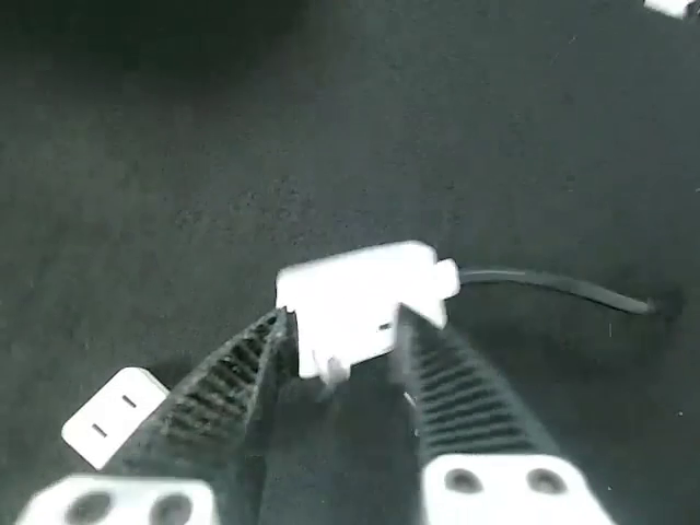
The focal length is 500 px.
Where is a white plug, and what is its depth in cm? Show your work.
Location: (360, 288)
Opposite edges: (297, 327), (458, 277)
Size in pixels = √((458 - 297)² + (327 - 277)²) = 169 px
Real size ≈ 4.7 cm
Distance = focal length × real size / size in pixels = 500 × 4.7 / 169 = 13.9 cm
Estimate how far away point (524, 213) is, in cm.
21.4
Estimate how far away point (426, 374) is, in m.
0.103
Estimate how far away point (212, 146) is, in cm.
21.1
